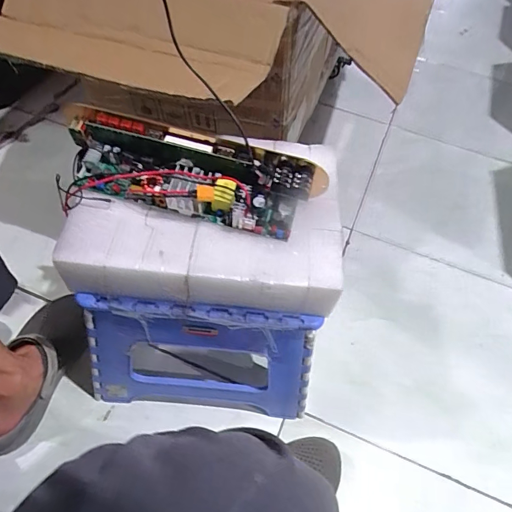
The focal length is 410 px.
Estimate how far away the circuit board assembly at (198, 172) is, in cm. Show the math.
Edges: (69, 130), (312, 183)
Actual size: about 26.7 cm
Size in the image = sqrt((312 - 69)^2 + (183 - 130)^2) = 249 px
Distance from the camera = focal length * actual size / size in the image = 410 * 26.7 / 249 = 44.0 cm
